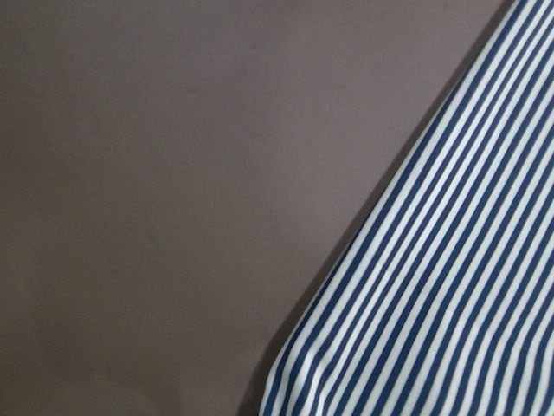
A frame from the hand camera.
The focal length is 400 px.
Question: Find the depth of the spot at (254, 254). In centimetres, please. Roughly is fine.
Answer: approximately 16 cm

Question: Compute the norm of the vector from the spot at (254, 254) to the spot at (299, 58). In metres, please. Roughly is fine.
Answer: approximately 0.09 m

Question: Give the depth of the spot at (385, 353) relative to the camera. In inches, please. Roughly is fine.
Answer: approximately 7 in

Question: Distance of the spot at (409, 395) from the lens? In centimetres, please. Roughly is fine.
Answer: approximately 16 cm

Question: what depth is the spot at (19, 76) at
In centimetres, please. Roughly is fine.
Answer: approximately 17 cm

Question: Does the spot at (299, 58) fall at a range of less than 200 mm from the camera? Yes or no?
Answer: yes

